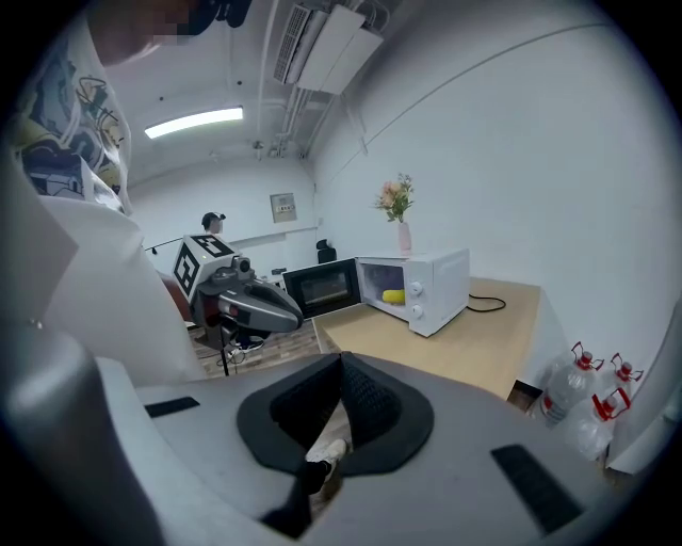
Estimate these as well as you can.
Identify whichever of the corn near x=394, y=296 and the point at x=431, y=290 lies farther from the camera. the corn near x=394, y=296
Compute the depth of the point at x=199, y=319 in camera coordinates. It's 15.8 centimeters away.
When you look at this photo, can you tell me which of the two, the point at x=304, y=163 or the point at x=338, y=208, is positioned farther away from the camera that took it? The point at x=304, y=163 is further.
Check the photo: how much farther is the point at x=474, y=381 than the point at x=241, y=296? Around 8.5 centimeters, I think.
